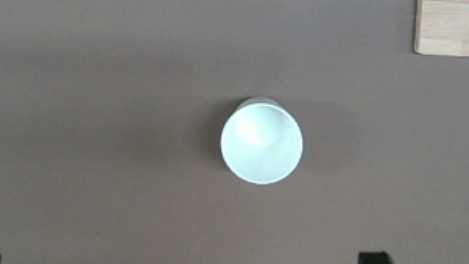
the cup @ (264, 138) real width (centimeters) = 8
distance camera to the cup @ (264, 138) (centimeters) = 57
